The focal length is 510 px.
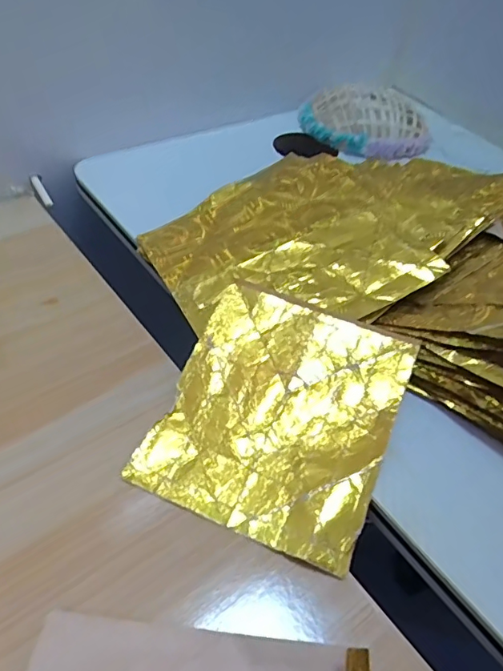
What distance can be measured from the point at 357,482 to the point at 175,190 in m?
0.354

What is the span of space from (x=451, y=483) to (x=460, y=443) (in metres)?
0.021

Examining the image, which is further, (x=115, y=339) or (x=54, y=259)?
(x=54, y=259)

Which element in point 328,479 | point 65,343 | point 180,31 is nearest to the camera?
point 328,479

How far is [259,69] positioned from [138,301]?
0.595m

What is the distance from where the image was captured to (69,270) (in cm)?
34.0

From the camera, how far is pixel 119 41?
32.06 inches

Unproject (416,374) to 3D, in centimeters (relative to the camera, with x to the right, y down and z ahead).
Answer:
(9.1, 2.1, 28.0)

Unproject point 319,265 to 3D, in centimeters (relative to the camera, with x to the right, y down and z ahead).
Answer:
(4.2, -4.3, 31.3)

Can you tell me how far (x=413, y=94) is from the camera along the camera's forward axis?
0.586 metres

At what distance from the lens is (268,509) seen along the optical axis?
23.3 cm

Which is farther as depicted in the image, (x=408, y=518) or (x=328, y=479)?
(x=408, y=518)

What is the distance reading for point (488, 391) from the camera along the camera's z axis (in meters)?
0.267

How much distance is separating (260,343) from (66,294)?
0.133 m

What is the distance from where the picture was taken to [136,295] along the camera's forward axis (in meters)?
0.323

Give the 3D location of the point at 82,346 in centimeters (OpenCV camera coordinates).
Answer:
(-10.0, 0.6, 30.3)

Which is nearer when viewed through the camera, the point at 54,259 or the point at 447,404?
the point at 447,404

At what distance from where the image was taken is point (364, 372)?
10.84 inches

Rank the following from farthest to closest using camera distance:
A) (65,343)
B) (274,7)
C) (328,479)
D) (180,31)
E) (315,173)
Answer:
(180,31), (274,7), (315,173), (65,343), (328,479)

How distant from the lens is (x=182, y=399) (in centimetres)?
26.8

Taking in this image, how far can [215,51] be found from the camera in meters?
0.788

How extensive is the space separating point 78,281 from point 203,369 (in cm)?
11.7

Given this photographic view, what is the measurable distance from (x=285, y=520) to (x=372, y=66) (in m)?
0.594
